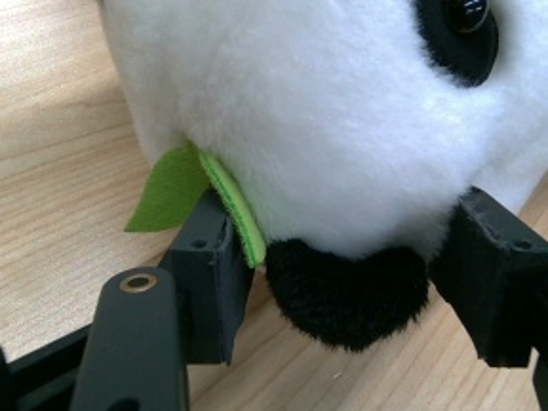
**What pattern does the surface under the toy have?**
wood grain lines

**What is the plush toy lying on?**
a light wooden surface

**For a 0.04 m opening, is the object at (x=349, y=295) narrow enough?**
Yes.

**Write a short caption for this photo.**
A gripper's black jaws close around part of a black-and-white plush panda on a wooden surface.

